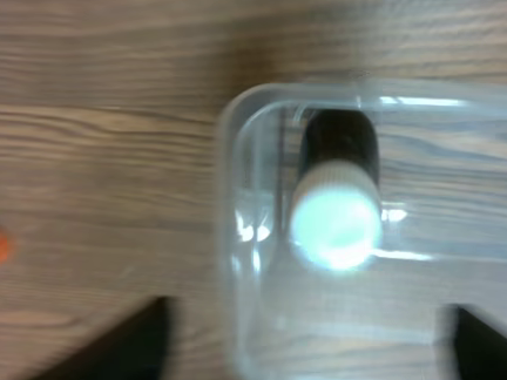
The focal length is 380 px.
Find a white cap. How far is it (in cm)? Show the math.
Pixel: (335, 216)
Endpoints: (336, 160), (336, 269)
Size in pixels = 269 - 160 = 109 px
Physical size ≈ 3.4 cm
Distance from the camera = focal length * physical size / size in pixels = 380 * 3.4 / 109 = 11.9 cm
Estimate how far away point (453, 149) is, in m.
0.224
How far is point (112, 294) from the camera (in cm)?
27.8
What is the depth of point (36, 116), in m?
0.227
